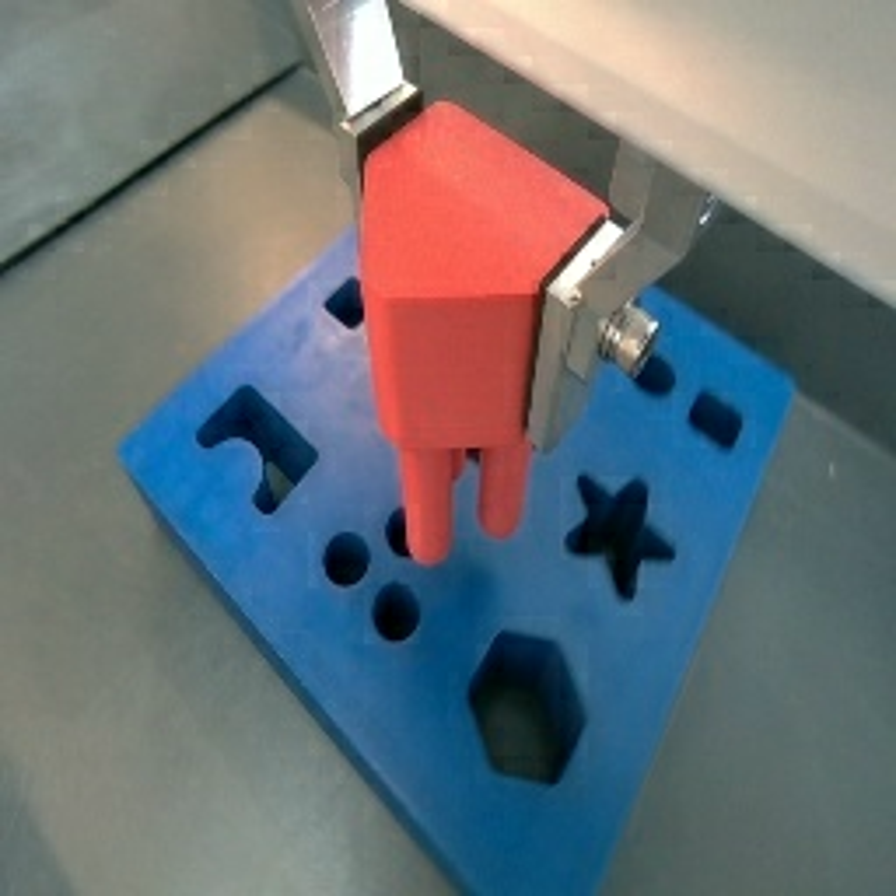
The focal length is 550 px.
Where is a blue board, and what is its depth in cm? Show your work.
Location: (512, 701)
Opposite edges: (313, 705), (719, 335)
Apparent size = √((719 − 313)² + (705 − 335)²) = 549 px
Actual size ≈ 23.5 cm
Distance from the camera = focal length × actual size / apparent size = 550 × 23.5 / 549 = 23.5 cm
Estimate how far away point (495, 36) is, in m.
0.084
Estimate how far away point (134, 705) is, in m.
0.239
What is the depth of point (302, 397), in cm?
25.3
